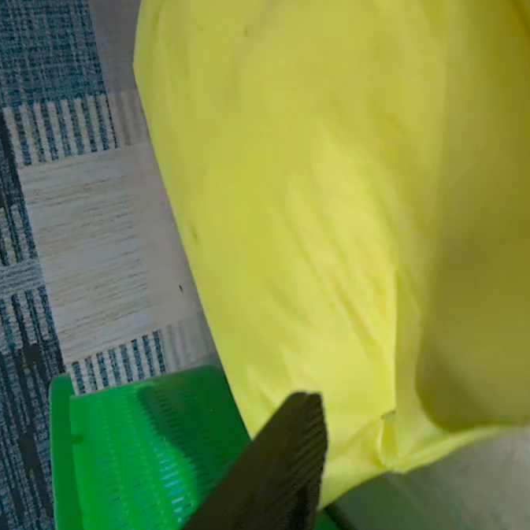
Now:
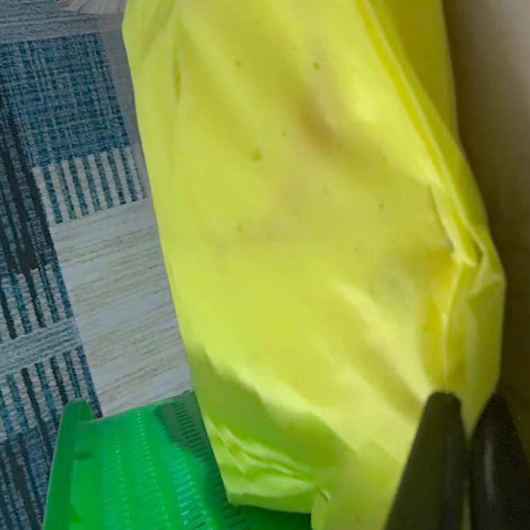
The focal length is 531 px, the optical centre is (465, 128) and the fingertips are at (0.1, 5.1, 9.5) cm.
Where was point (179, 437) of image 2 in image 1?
[167, 431]
